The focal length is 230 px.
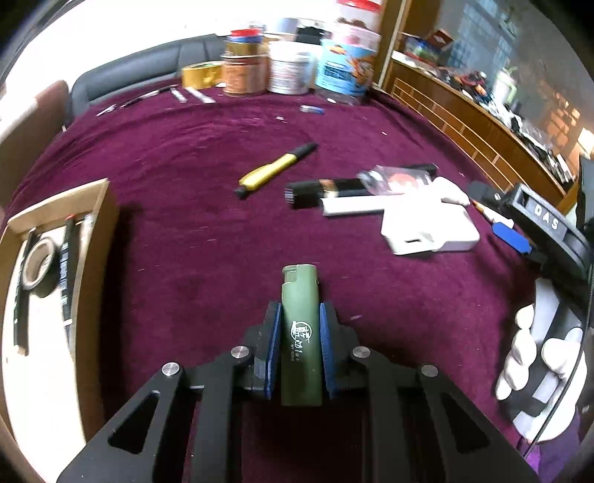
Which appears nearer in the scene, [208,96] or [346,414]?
[346,414]

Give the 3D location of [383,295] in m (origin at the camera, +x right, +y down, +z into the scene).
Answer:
(0.062, 0.033, 0.157)

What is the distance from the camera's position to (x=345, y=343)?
82 mm

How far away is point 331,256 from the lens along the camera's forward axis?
170mm

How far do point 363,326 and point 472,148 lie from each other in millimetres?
974

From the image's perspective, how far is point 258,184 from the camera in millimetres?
199

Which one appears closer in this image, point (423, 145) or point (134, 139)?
point (134, 139)

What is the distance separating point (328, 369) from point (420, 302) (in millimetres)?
121

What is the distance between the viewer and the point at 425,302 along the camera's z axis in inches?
6.19

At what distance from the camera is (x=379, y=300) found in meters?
0.15

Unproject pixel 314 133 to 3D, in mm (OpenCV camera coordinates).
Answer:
(21, -157, 275)

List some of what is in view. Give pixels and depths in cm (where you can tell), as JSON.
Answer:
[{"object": "purple cloth", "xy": [185, 260], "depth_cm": 15.1}, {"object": "cardboard box", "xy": [97, 260]}, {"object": "olive green lighter", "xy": [299, 334], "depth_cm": 10.0}, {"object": "tape roll", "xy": [39, 268]}, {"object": "yellow pen", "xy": [274, 171], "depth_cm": 21.1}]

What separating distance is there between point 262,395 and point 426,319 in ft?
0.46

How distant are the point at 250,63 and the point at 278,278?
1.210 ft

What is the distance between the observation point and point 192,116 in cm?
27.7

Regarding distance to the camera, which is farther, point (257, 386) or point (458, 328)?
point (458, 328)

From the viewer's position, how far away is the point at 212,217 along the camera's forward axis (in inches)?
6.94

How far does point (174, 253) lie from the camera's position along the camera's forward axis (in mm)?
153
